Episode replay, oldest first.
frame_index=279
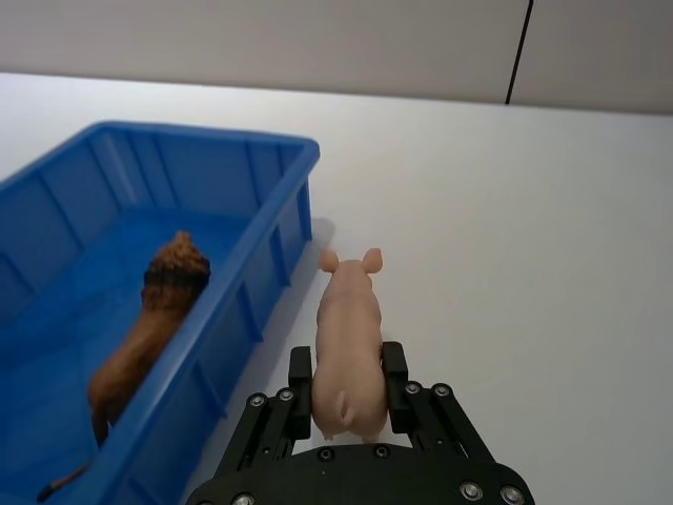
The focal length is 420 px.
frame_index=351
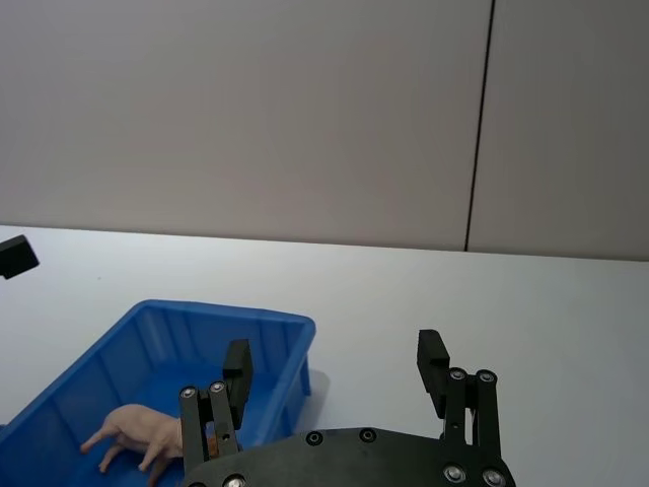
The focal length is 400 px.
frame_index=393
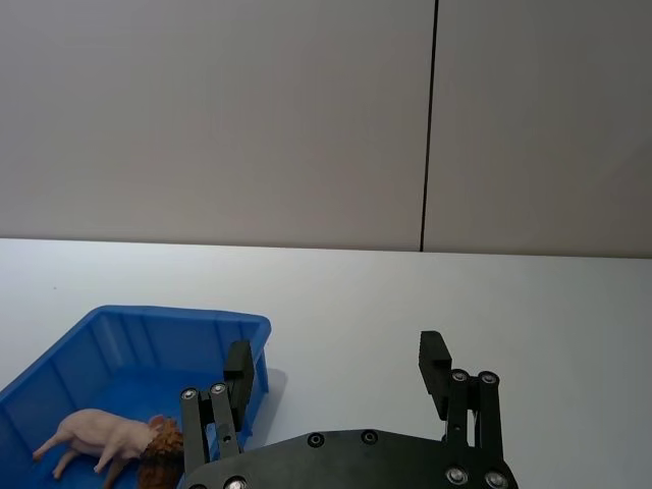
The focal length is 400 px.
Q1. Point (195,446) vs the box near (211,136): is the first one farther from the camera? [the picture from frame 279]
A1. No.

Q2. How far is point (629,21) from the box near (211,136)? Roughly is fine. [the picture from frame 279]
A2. 42 centimeters.

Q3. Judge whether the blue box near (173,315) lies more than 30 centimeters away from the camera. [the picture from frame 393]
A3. Yes.

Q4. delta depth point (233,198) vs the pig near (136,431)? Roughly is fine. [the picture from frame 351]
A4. 32 centimeters.

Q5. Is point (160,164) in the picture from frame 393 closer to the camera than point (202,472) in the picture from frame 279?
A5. No.

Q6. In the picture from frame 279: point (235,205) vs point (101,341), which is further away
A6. Point (235,205).

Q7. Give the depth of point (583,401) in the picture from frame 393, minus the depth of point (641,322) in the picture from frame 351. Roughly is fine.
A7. -7 centimeters.

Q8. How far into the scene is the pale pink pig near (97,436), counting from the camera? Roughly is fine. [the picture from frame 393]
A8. 30 centimeters.

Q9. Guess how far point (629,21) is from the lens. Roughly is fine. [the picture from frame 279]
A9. 41 centimeters.

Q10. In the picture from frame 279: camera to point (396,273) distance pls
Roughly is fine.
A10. 28 centimeters.

